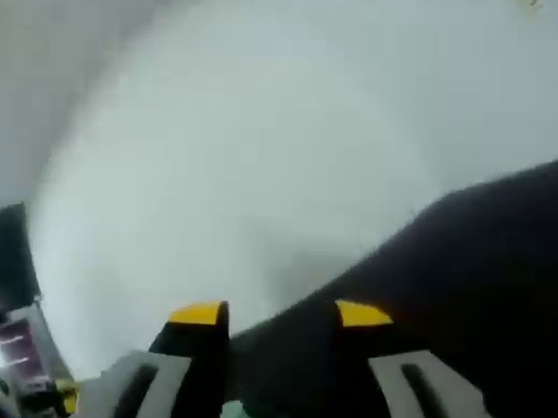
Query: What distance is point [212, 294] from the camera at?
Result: 69.2 cm.
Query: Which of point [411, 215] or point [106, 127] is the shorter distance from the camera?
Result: Point [411, 215].
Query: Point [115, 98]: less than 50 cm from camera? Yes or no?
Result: No.
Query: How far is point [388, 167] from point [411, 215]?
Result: 15.2 cm.
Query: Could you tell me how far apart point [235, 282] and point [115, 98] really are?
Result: 112.1 cm.
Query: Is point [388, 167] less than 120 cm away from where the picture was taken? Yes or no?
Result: Yes.
